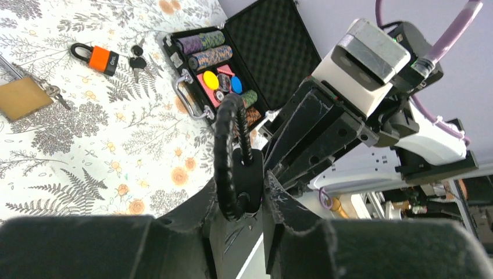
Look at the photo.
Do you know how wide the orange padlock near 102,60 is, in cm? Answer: 4.0 cm
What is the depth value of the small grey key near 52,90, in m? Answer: 0.388 m
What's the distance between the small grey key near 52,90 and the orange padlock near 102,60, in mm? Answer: 97 mm
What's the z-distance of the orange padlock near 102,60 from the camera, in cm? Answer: 44.3 cm
